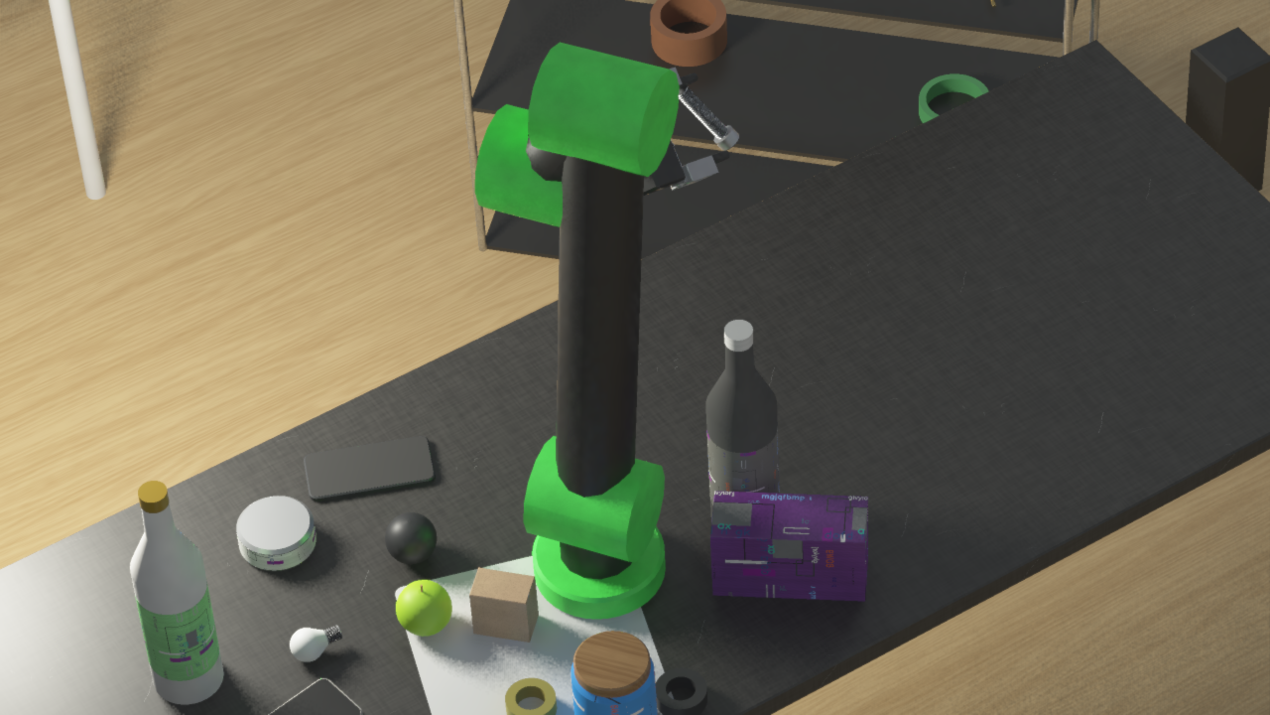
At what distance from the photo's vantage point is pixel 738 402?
4481 millimetres

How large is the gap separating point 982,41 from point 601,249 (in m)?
1.939

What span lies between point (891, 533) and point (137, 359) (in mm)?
1485

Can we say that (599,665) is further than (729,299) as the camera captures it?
No

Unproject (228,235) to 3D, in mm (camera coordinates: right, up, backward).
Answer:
(-566, 169, -5906)

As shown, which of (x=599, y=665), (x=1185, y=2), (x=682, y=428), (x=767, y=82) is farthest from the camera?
(x=1185, y=2)

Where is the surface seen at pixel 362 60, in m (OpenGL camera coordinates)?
(-0.394, 0.430, -6.139)

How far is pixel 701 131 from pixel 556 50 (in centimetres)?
142.1

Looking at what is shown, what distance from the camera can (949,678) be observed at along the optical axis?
5316 mm

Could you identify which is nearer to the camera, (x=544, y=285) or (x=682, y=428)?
(x=682, y=428)

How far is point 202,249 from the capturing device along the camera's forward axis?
231.89 inches

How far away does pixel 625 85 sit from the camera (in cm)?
416.7

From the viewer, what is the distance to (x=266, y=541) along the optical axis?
4.617 meters

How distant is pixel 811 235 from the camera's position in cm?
494.7

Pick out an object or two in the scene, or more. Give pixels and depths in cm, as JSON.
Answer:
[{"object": "bulb", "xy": [313, 643], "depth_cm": 452.2}, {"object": "jar", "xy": [613, 676], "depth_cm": 436.2}]

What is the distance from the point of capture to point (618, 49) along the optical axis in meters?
5.734

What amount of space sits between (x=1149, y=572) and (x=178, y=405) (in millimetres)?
1316

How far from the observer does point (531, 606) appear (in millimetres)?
4529
